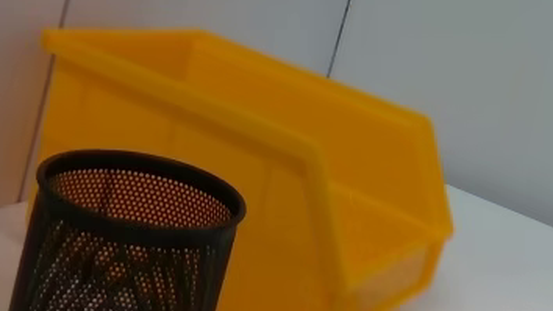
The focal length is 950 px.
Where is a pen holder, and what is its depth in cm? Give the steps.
Position in the image: (130, 232)
Opposite edges: (20, 262), (216, 303)
Size in the image = sqrt((216 - 20)**2 + (303 - 262)**2) = 200 px
Actual size ~ 7.6 cm
Distance = focal length * actual size / size in the image = 950 * 7.6 / 200 = 36.1 cm
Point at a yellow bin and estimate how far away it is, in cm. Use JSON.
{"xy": [297, 247], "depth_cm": 46.6}
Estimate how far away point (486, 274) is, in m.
0.691
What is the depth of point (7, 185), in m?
0.581
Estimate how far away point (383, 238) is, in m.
0.577
